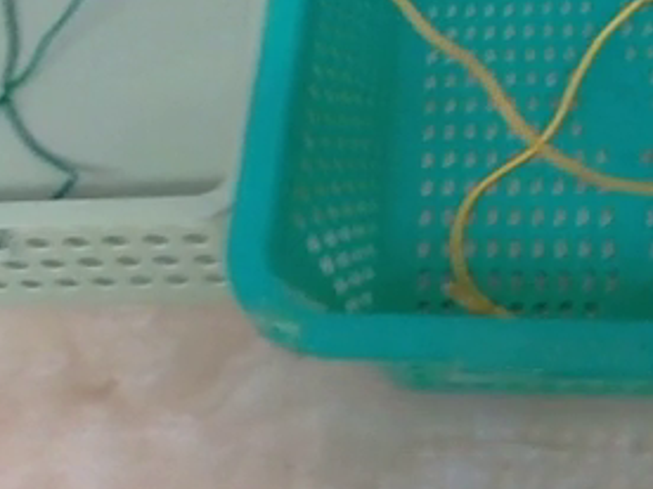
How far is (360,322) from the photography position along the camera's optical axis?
9.50 inches

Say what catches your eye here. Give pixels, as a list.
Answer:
- green cable (13, 34)

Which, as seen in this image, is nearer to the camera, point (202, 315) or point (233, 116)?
point (202, 315)

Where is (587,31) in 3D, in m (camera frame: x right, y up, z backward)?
(0.120, 0.098, -0.425)

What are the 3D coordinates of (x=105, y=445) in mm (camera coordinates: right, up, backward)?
(-83, -75, -348)

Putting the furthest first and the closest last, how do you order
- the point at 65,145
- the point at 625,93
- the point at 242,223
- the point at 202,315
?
the point at 65,145 > the point at 625,93 > the point at 202,315 > the point at 242,223

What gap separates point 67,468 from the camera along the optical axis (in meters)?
0.345

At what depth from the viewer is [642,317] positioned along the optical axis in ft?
1.132

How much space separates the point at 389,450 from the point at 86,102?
8.91 inches

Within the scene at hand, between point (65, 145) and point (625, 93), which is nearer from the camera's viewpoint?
point (625, 93)

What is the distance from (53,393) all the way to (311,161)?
0.145 m

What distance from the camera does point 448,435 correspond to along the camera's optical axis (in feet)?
1.097

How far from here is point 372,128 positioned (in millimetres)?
376

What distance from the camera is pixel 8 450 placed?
352 millimetres

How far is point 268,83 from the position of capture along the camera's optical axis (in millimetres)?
294

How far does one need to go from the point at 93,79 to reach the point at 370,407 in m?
0.221

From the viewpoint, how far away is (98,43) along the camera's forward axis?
467mm

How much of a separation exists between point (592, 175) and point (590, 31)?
88 mm
